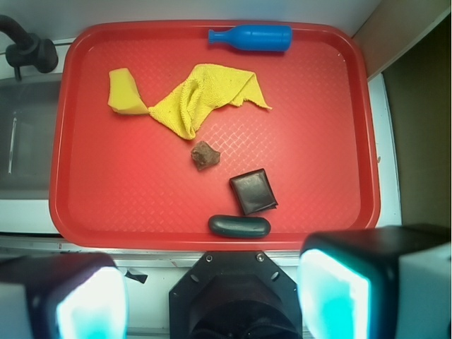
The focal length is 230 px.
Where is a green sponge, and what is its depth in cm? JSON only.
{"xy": [123, 94], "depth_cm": 33.1}
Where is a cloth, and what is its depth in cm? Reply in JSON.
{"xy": [204, 95], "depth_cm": 33.6}
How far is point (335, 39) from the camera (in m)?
0.35
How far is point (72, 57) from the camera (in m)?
0.34
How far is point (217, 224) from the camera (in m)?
0.30
